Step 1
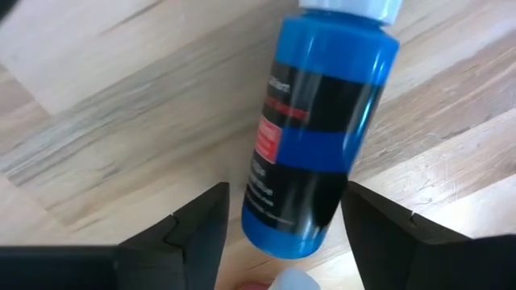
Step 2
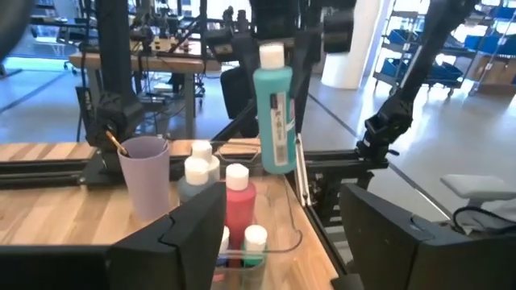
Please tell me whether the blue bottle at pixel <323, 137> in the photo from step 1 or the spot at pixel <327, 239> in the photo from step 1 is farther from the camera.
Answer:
The spot at pixel <327, 239> in the photo from step 1.
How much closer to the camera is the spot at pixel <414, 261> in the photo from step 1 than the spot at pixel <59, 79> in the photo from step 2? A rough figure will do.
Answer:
3.68 m.
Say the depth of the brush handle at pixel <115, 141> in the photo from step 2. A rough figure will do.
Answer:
0.44 m.
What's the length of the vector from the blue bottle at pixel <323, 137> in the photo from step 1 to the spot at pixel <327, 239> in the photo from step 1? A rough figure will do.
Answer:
0.08 m.
